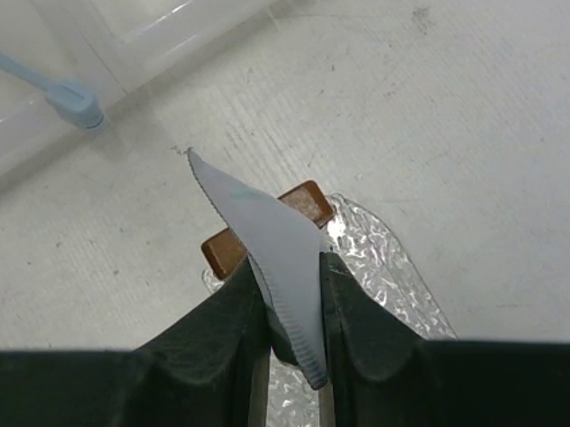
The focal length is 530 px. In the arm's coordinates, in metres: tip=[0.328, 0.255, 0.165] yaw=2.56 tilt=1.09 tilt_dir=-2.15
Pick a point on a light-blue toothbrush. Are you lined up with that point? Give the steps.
Light-blue toothbrush: pixel (74, 101)
Spot straight below the gripper: (294, 264)
Offset right in the picture ~ -0.116 m
Offset up in the picture ~ 0.093 m
Picture right, in the arm's axes = (cos(yaw), sin(yaw)) = (cos(2.56), sin(2.56)) = (-0.836, 0.549)
Picture up, in the arm's axes = (-sin(yaw), cos(yaw)) = (-0.549, -0.836)
Move = offset right * picture right + offset up * picture up = -0.116 * (-0.836, 0.549) + 0.093 * (-0.549, -0.836) = (0.046, -0.141) m
Goal = tip + move = (0.328, 0.255) + (0.046, -0.141) = (0.374, 0.114) m
Distance to move = sqrt(0.046**2 + (-0.141)**2) = 0.148 m
Lined up (within 0.02 m)? 0.148 >= 0.02, so no
